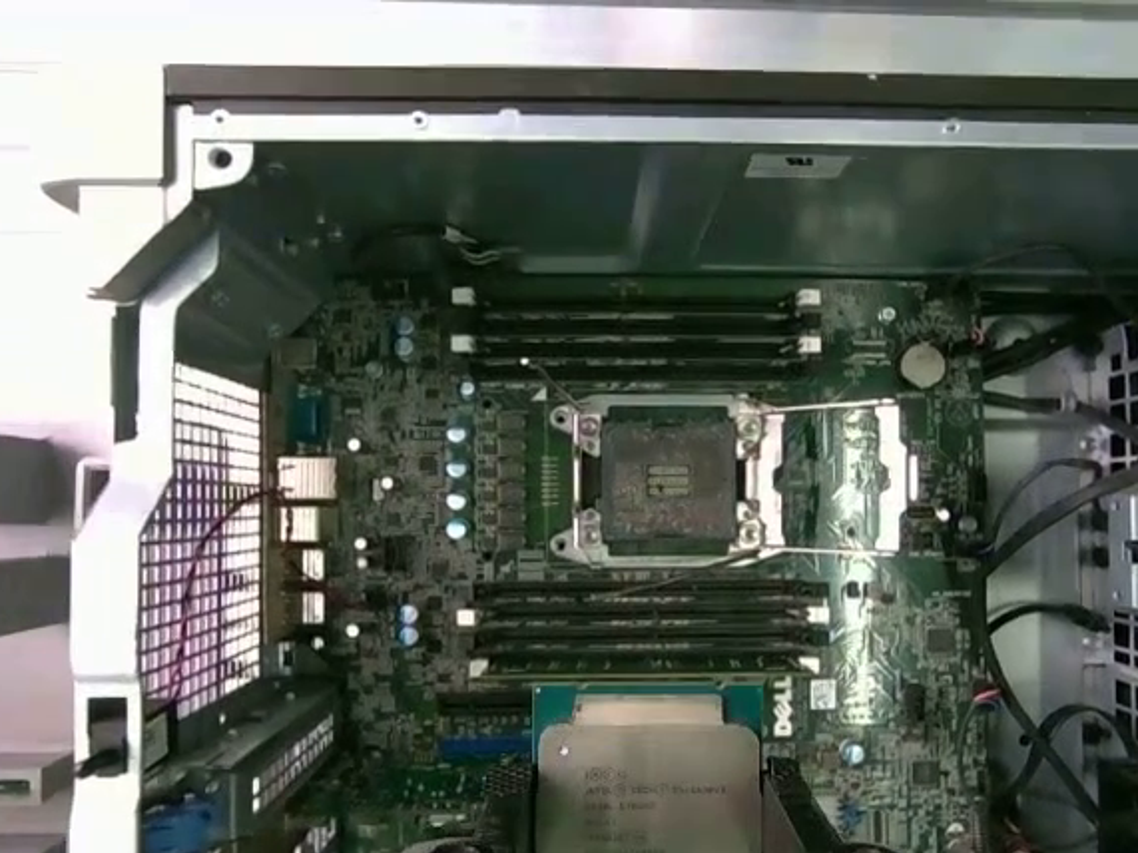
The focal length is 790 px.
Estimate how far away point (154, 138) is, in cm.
19.5
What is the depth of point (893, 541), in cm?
30.4
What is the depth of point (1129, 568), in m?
0.27
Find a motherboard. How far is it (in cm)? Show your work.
Position in the image: (606, 479)
Endpoints: (284, 574), (957, 581)
Size in the image = √((957 - 284)² + (581 - 574)²) = 673 px
Actual size ≈ 29.2 cm
Distance = focal length · actual size / size in the image = 790 · 29.2 / 673 = 34.3 cm
